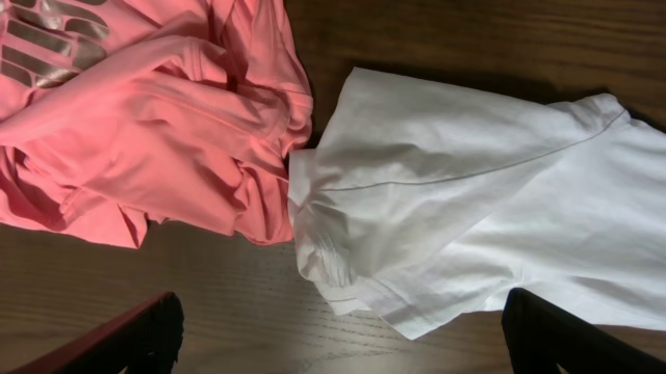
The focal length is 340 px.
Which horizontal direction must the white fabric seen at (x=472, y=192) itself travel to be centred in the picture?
left
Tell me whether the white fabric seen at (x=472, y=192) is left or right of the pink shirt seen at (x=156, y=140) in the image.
right
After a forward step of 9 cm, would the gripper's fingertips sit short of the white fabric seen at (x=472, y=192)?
Yes.
